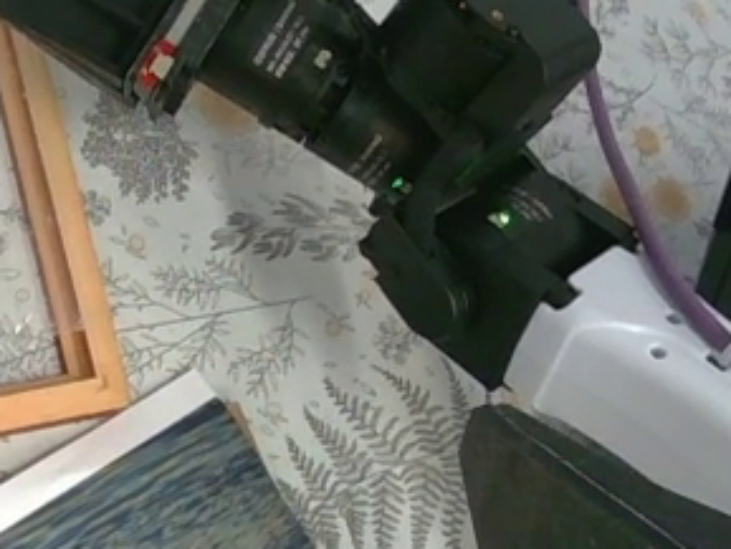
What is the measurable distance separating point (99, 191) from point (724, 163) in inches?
17.13

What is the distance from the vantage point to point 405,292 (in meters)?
0.446

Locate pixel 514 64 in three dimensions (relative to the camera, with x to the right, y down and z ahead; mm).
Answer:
(51, -75, 403)

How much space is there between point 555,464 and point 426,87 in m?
0.316

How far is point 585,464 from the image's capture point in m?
0.123

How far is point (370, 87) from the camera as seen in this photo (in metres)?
0.443

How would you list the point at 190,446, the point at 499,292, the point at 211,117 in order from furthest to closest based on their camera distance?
the point at 211,117 → the point at 190,446 → the point at 499,292

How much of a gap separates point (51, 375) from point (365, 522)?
0.535 ft

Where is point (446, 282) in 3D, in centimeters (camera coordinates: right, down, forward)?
(2.9, 0.3, 42.9)

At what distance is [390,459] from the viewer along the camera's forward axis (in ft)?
1.745

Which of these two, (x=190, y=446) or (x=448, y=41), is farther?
(x=190, y=446)

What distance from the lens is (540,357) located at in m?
0.425

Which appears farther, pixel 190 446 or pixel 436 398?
pixel 436 398

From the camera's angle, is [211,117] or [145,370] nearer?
[145,370]

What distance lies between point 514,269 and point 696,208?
333 millimetres

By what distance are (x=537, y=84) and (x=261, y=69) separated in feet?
0.357

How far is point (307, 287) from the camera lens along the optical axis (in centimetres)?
53.9

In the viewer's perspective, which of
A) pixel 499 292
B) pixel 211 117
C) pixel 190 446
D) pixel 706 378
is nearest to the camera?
pixel 706 378

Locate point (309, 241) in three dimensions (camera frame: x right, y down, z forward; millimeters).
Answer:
(-30, -16, 548)

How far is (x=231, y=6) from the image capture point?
422 millimetres

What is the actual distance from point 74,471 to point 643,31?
0.496 m

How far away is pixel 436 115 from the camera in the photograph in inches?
16.95

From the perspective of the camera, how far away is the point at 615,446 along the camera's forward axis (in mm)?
417
